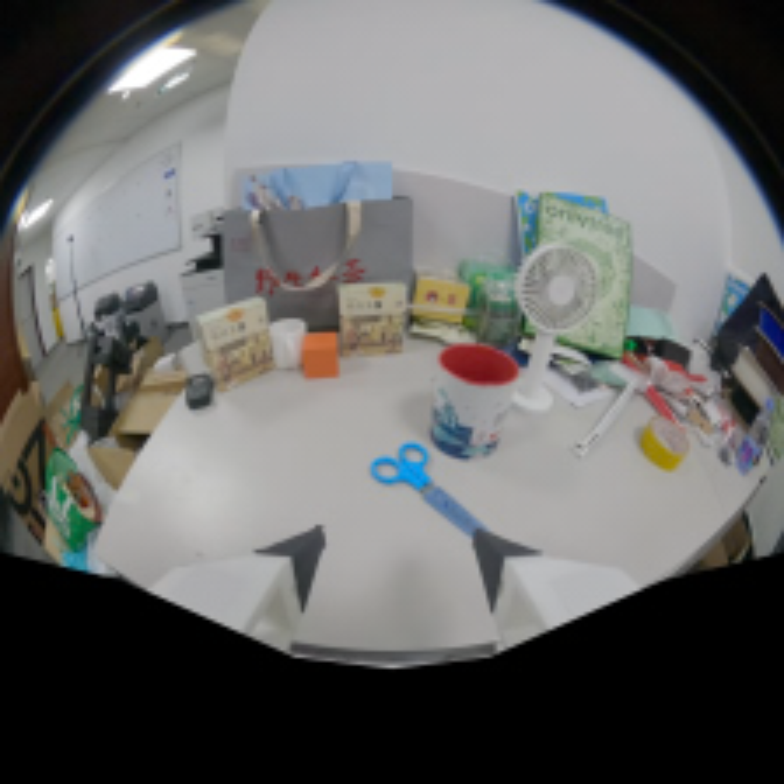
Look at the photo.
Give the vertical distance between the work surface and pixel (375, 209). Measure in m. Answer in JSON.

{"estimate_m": 0.222}

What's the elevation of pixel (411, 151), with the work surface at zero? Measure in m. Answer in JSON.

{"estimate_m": 0.347}

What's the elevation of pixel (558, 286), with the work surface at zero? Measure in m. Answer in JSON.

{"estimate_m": 0.162}

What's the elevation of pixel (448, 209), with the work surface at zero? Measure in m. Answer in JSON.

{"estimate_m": 0.226}

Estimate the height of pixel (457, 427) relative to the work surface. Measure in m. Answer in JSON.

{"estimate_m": 0.040}

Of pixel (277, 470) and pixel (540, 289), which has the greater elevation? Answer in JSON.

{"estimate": "pixel (540, 289)"}

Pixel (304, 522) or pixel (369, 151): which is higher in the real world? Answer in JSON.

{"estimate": "pixel (369, 151)"}

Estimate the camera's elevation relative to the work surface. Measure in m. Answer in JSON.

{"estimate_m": 0.230}

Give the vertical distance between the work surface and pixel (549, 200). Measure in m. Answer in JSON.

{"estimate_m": 0.282}

